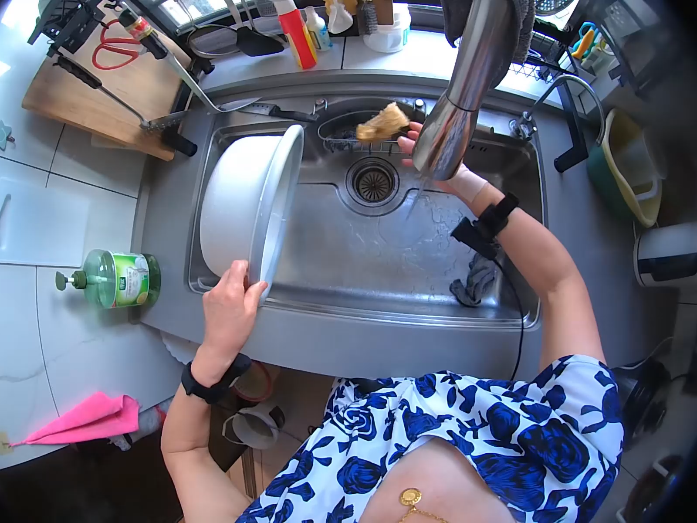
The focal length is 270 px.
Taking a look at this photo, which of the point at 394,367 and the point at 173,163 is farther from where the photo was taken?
the point at 173,163

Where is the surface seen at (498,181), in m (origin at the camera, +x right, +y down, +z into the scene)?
(0.405, -0.209, 0.614)

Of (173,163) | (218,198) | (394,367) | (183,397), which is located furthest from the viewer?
(173,163)

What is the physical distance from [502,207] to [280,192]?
44.2 cm

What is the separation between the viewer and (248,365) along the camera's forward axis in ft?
1.13

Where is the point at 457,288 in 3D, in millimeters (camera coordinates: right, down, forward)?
(274, 70, 632)

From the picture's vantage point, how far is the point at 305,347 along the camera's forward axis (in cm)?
45.7

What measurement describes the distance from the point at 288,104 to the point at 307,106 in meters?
0.05

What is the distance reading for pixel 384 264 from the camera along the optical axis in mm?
672

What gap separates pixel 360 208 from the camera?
690mm

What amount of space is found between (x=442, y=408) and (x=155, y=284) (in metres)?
0.65

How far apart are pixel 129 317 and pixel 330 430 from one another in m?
0.60

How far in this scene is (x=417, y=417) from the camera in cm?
26.0

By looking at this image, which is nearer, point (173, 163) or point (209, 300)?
point (209, 300)

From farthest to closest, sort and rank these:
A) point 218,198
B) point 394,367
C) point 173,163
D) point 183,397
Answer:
point 173,163
point 394,367
point 218,198
point 183,397

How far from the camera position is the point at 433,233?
2.163 feet

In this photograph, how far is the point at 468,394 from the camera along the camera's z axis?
0.832ft

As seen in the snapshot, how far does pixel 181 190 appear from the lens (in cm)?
52.0

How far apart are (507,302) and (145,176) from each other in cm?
99.3

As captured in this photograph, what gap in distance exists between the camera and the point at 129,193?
495 mm

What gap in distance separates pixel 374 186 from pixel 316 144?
0.700 ft

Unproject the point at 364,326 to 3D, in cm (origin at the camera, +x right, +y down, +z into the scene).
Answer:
(2.8, 10.8, 43.7)

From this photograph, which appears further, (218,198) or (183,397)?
(218,198)
